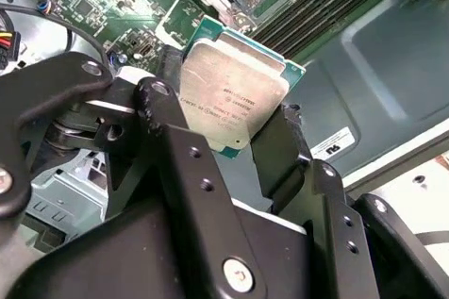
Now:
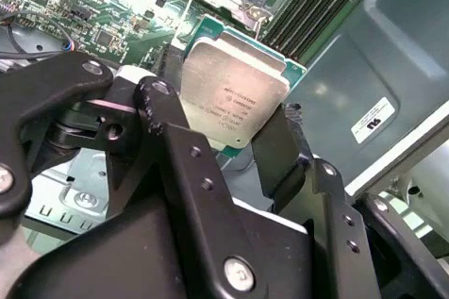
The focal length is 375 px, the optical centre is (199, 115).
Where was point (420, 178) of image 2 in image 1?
hidden
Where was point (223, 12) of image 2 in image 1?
[210, 11]
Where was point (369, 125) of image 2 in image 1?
[328, 150]
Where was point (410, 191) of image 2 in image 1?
hidden
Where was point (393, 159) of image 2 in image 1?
[346, 186]
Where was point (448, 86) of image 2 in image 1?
[407, 129]
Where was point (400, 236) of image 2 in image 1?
on the gripper
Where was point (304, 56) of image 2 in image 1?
hidden
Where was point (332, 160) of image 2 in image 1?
hidden
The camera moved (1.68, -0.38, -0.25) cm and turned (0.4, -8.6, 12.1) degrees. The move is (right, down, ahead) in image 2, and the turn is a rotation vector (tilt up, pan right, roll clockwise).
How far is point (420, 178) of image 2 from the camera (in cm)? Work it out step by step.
In image 1: hidden, so can't triangulate
Estimated depth ≈ 38.7 cm
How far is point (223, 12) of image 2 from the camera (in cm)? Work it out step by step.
In image 1: (210, 11)
Lens distortion: small
Corrected for the turn = (210, 11) rotated by (-0.4, 8.6, -12.1) degrees = (244, 7)
Parallax in x = 244 - 223 = 21 px
Pixels from centre = 244 - 199 = 45 px
Depth = (focal length * move right - pixels from centre * move ahead) / parallax = (375 * 1.68 - 45 * (-0.25)) / 21 = (630 - (-11.25)) / 21 = 641.25 / 21 = 30.5 cm
